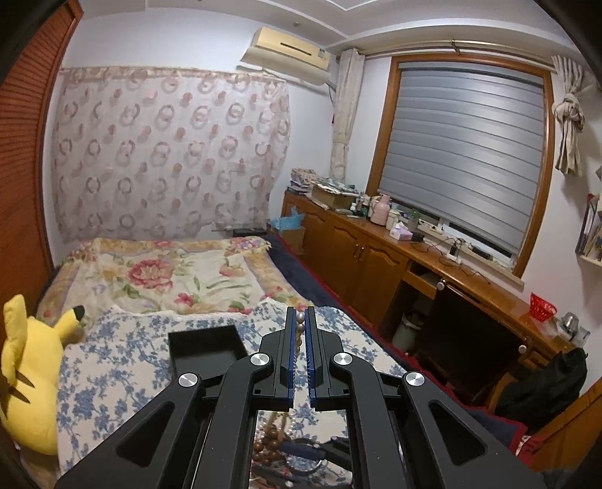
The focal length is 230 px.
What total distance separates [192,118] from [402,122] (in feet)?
6.006

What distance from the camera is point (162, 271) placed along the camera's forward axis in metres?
1.044

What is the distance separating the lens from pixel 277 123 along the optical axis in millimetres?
1977

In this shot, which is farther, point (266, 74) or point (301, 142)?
point (301, 142)

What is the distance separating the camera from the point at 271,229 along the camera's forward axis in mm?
2135

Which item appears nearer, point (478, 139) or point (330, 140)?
point (478, 139)

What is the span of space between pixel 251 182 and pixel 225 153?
1.277 feet

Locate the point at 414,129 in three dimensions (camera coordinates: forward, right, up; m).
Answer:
(1.587, 0.967, 1.075)

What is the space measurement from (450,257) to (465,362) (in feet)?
2.861

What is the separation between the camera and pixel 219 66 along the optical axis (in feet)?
4.692

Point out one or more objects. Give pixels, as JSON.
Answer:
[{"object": "shaded window", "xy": [462, 150]}]

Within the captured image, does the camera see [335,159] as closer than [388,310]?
No

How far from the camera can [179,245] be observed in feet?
4.286

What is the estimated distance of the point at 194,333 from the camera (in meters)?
0.362

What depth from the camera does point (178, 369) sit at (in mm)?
326

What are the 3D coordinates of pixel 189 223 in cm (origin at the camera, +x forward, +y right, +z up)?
(198.5, -104.6, 30.6)

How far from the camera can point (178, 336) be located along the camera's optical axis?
0.345 metres

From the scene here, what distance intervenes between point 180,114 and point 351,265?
1.898 metres
